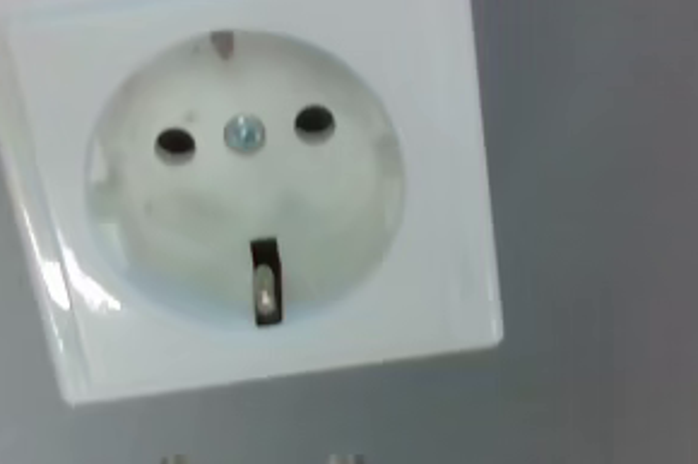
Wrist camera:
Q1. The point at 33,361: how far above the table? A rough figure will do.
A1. 0 cm

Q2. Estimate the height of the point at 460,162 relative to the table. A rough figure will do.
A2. 5 cm

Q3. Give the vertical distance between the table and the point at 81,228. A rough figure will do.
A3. 5 cm

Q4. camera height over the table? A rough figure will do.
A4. 22 cm

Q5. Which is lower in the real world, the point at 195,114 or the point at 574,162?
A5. The point at 574,162

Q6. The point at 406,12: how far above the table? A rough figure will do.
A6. 5 cm

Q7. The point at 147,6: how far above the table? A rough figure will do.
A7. 5 cm

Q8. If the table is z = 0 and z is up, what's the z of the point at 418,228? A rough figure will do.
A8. 5 cm

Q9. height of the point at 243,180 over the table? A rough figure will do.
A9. 3 cm

